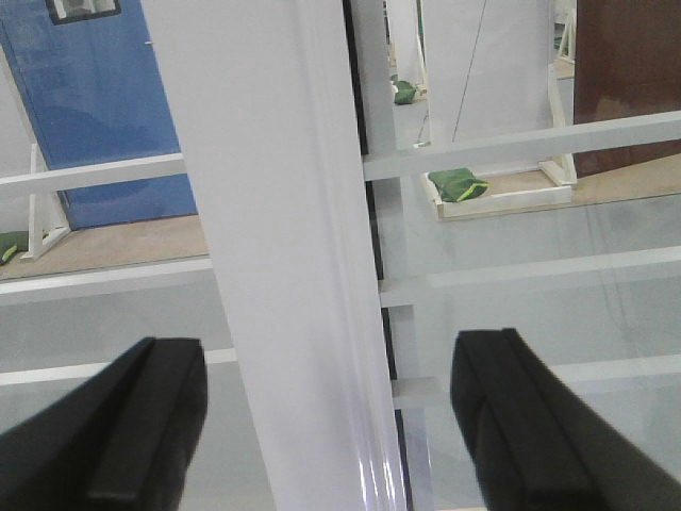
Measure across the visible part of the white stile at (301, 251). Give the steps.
Physical span ≈ 7.9 cm
Endpoints: (213, 263), (370, 242)
Apparent span = √((370 - 213)² + (263 - 242)²) = 158 px
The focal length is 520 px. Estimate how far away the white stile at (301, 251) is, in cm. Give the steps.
Depth = focal length · physical span / apparent span = 520 · 7.9 / 158 = 26.0 cm
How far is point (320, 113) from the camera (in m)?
0.231
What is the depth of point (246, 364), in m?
0.278
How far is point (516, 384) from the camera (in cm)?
9.1
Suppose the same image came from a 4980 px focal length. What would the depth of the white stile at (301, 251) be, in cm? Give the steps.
Depth = focal length · physical span / apparent span = 4980 · 7.9 / 158 = 249.0 cm
